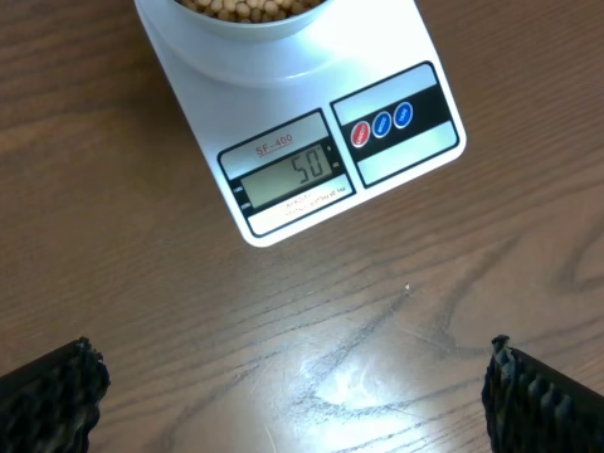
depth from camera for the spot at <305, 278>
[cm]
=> 26.1
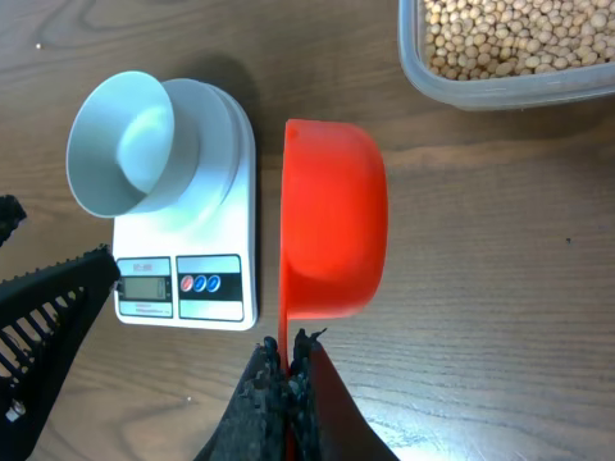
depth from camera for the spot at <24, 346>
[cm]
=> 14.8
